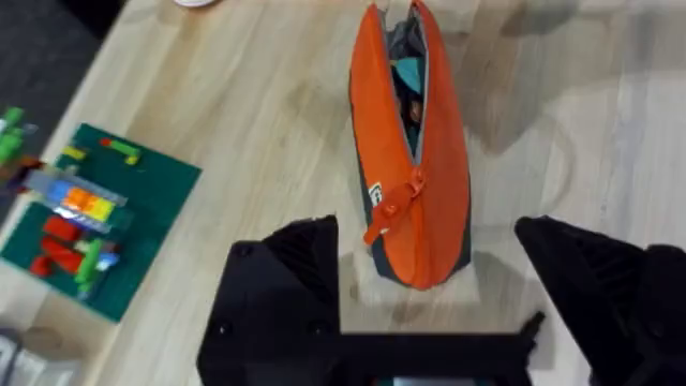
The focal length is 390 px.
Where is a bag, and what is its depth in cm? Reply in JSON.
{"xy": [413, 162], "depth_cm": 25.3}
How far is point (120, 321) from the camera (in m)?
0.354
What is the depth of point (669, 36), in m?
0.353
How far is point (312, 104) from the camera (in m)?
0.390
